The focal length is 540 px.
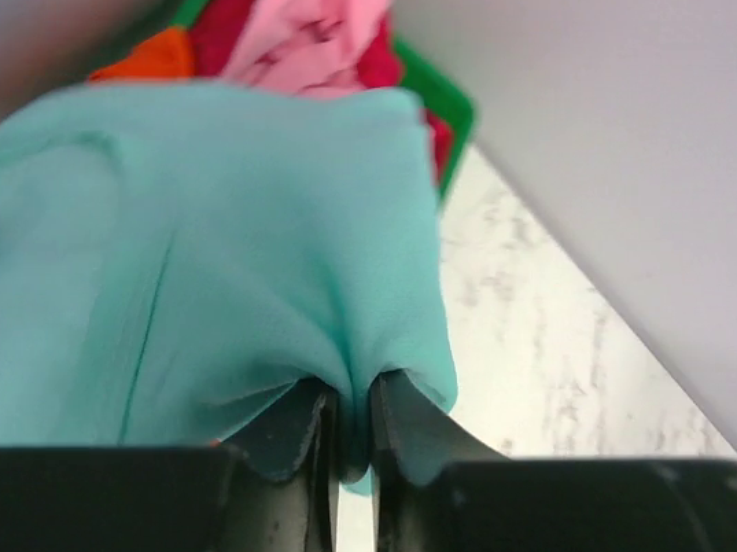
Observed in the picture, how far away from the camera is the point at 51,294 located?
0.159 metres

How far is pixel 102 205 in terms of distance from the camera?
16.3 cm

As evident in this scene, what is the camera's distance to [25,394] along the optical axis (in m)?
0.153

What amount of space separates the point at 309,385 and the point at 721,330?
63.3 cm

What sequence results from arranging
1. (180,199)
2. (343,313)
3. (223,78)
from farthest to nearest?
(223,78) > (180,199) > (343,313)

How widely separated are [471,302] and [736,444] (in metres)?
0.517

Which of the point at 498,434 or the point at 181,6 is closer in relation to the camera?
the point at 181,6

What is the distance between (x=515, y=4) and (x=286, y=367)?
1.325 feet

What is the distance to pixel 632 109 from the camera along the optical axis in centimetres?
44.4

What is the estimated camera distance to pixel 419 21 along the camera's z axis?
0.486 m

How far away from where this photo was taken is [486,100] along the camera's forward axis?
51.7 cm

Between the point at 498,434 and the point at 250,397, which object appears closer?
the point at 250,397

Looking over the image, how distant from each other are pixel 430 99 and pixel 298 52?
156mm

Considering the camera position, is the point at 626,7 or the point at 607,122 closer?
the point at 626,7

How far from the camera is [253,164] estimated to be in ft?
0.523

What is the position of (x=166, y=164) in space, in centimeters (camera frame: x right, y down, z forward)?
(-6.2, -3.4, 16.3)

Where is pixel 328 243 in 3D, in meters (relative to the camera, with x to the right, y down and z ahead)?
(-0.011, -0.008, 0.142)

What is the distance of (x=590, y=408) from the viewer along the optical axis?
613 millimetres

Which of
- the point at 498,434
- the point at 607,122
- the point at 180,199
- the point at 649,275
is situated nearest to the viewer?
the point at 180,199

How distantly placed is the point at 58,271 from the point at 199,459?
0.150 m

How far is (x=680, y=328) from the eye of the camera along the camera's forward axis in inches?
24.70

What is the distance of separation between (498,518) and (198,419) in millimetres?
119

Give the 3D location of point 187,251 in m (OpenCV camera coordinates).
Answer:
(-0.052, -0.007, 0.153)
